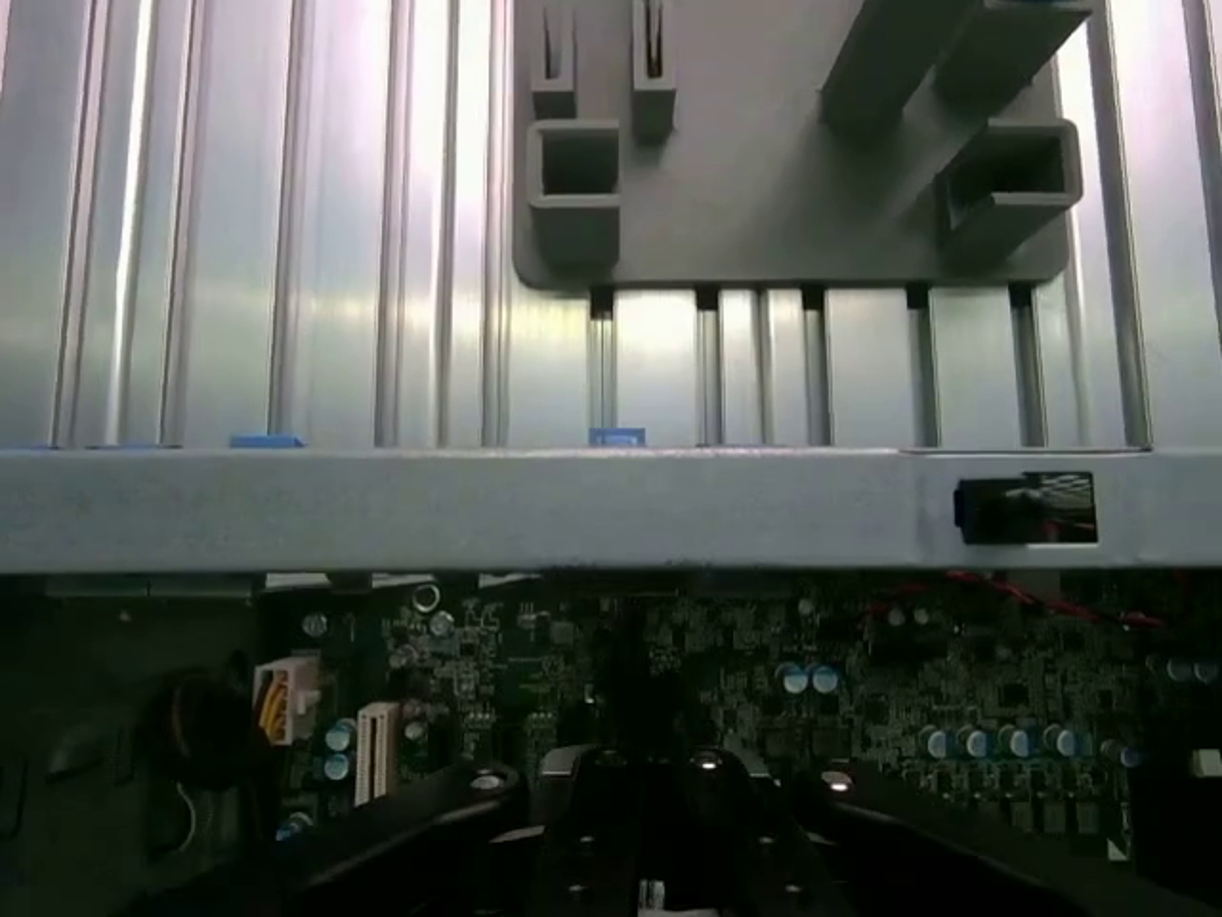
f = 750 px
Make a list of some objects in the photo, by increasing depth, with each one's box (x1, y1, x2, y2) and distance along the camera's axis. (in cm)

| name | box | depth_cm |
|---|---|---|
| gray plastic fixture | [823, 0, 980, 128] | 24.2 |
| green circuit board | [265, 575, 1222, 862] | 24.4 |
| gray plastic fixture | [527, 120, 621, 267] | 25.5 |
| gray plastic fixture | [936, 120, 1083, 273] | 26.3 |
| gray plastic fixture | [936, 0, 1092, 113] | 26.4 |
| gray plastic fixture | [529, 0, 577, 120] | 26.6 |
| gray plastic fixture | [632, 0, 678, 145] | 26.7 |

